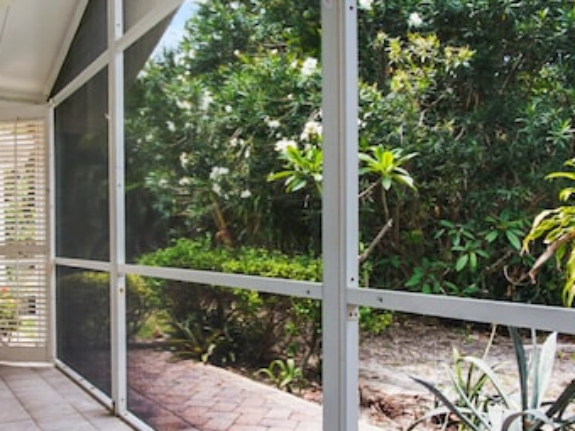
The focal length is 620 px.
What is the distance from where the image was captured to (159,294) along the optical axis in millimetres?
3383

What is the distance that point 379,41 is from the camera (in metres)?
1.92

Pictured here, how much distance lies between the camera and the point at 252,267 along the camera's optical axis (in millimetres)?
2566

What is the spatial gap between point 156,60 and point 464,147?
2208 mm

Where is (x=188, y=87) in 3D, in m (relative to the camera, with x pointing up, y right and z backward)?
(0.64, -0.50, -3.09)

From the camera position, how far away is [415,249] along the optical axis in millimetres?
1811

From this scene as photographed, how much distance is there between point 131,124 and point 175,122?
551 millimetres

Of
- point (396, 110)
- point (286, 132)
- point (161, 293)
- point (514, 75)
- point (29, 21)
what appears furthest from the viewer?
point (29, 21)

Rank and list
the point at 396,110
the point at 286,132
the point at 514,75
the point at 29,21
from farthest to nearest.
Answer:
the point at 29,21
the point at 286,132
the point at 396,110
the point at 514,75

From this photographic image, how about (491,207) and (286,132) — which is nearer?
(491,207)

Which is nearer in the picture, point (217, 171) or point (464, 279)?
point (464, 279)

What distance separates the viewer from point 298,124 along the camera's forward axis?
7.62 ft

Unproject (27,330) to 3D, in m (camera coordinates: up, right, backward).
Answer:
(-1.01, -2.28, -5.30)

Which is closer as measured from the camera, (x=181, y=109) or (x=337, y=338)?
(x=337, y=338)

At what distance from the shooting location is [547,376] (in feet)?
5.55

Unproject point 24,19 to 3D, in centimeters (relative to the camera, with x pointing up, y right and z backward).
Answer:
(149, -200, -469)

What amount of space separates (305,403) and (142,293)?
139cm

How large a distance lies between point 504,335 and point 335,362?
0.54 meters

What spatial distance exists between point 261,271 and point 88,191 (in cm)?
236

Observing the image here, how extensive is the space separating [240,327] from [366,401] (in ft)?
2.65

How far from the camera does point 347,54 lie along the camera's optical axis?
1.95 meters

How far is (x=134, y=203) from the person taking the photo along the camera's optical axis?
3599mm

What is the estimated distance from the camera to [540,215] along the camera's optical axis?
144 cm
